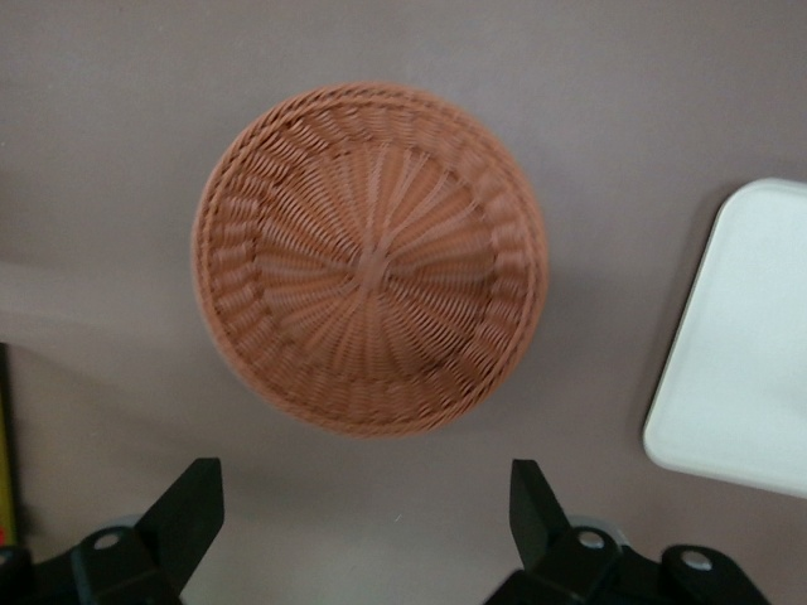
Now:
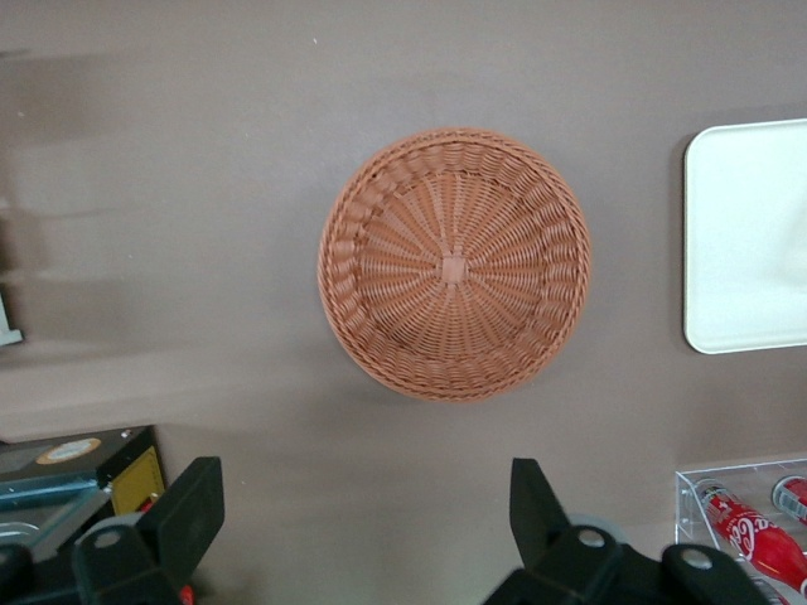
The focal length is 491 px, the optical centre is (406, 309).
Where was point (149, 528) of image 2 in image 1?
on the gripper
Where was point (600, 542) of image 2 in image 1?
on the gripper
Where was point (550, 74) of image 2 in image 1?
[570, 48]
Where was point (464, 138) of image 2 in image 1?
[416, 106]
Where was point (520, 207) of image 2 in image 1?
[475, 217]
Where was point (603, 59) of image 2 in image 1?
[650, 45]
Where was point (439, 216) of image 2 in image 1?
[371, 198]
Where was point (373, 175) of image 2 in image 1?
[287, 124]
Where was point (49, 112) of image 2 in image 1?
out of view
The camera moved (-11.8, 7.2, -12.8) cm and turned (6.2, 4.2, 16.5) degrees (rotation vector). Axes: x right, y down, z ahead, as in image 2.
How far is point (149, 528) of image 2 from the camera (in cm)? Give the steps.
Same point in image 1: it moves with the camera, so can't triangulate
Depth ≈ 11.2 cm
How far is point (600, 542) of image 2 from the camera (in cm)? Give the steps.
Same point in image 1: it moves with the camera, so can't triangulate
Depth ≈ 10.1 cm
